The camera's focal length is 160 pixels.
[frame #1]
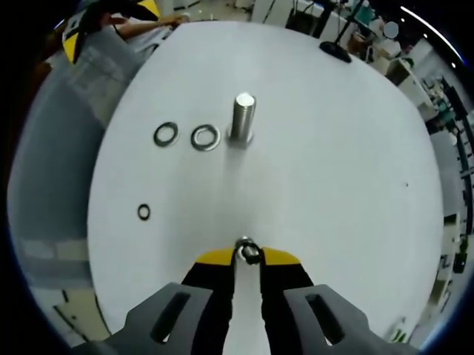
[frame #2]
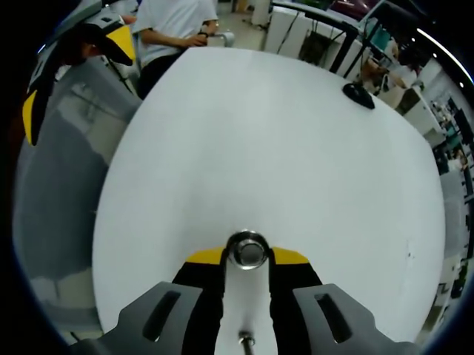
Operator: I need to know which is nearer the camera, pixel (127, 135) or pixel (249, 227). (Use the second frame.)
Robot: Pixel (249, 227).
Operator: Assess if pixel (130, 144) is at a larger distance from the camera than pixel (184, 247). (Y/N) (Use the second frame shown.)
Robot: Y.
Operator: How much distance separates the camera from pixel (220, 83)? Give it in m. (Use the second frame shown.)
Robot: Around 0.240m.
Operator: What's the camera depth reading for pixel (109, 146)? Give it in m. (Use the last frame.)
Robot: Around 0.195m.
